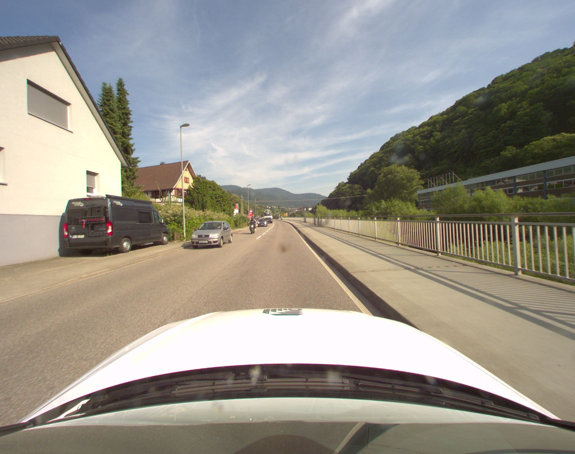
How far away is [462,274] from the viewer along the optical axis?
5.18m

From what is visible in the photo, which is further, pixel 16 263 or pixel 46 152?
pixel 46 152

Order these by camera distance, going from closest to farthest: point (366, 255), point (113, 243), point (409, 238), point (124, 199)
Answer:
point (366, 255), point (409, 238), point (113, 243), point (124, 199)

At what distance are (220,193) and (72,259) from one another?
1345 inches

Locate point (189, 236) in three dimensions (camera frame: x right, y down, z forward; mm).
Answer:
(-7242, 662, 17588)

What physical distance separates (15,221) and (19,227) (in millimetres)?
248

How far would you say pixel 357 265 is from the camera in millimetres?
6569

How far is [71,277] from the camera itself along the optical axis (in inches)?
248

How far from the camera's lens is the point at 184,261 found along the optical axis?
8662 mm

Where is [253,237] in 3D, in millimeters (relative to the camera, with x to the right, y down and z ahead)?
(-2806, 800, 19526)

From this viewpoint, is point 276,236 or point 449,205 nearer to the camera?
point 276,236

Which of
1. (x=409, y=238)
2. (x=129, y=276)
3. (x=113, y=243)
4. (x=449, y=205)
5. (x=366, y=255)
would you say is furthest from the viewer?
(x=449, y=205)

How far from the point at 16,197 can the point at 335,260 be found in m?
11.4

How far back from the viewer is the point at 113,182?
13.4m

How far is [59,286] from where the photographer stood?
18.4 ft

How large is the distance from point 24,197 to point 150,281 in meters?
7.20

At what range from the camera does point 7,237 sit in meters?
8.02

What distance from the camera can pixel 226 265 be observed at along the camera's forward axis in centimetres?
785

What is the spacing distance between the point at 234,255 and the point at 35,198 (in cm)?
797

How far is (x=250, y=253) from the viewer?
405 inches

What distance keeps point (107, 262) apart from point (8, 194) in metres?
4.08

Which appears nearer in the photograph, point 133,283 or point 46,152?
point 133,283

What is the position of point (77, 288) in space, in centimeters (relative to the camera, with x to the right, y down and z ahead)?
(-490, 141, 551)
